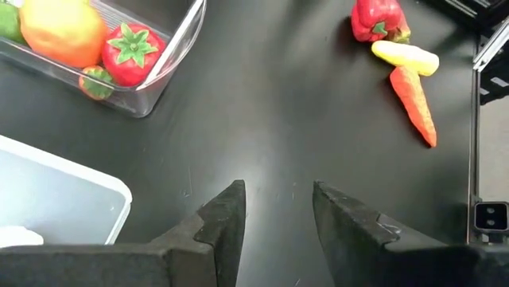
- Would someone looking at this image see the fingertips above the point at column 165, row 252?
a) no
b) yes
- b) yes
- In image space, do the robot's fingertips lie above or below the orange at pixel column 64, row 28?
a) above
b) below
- b) below
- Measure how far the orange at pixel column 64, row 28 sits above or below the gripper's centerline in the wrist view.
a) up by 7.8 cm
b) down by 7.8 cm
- a) up by 7.8 cm
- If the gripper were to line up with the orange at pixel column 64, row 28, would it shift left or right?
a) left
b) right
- a) left
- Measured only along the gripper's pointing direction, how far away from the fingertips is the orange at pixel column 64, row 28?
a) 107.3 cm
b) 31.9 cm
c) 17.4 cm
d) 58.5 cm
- c) 17.4 cm
